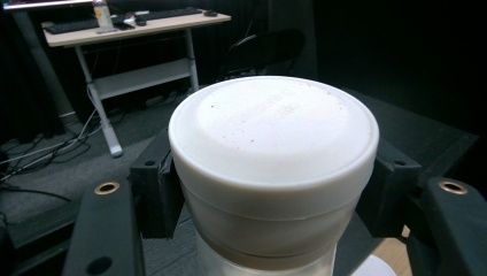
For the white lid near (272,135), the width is 5.6 cm.
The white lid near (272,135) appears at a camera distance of 7.1 cm.
